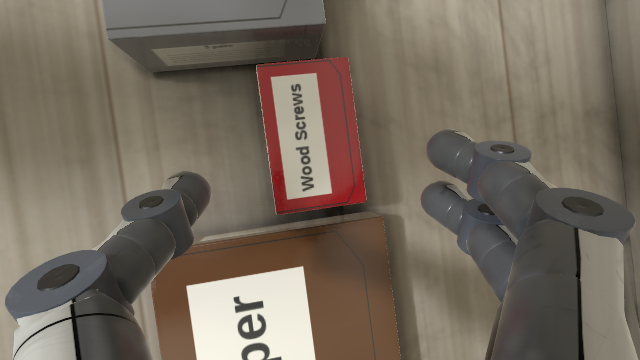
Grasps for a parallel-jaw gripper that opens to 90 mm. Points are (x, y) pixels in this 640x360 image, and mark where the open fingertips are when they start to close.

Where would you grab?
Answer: [[249, 148], [363, 134]]

